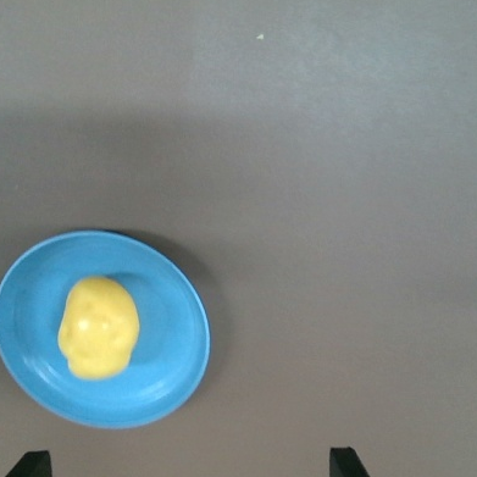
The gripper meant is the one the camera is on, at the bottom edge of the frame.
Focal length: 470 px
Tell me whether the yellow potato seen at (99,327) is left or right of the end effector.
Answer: Easy: left.
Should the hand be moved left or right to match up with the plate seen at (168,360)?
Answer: Left.
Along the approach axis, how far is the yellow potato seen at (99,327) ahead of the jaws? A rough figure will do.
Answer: Around 23 cm to go.
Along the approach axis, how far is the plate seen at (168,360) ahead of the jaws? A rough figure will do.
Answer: 28 cm along the approach axis.
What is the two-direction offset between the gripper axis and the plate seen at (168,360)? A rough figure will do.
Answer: You'd move 4 cm left and 4 cm down.
